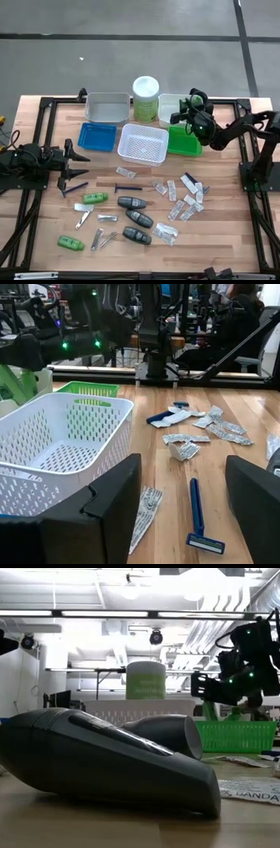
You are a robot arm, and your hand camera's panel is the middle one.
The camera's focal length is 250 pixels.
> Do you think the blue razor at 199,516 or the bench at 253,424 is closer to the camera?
the blue razor
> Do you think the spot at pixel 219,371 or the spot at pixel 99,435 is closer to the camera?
the spot at pixel 99,435
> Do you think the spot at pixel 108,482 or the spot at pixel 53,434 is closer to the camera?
the spot at pixel 108,482
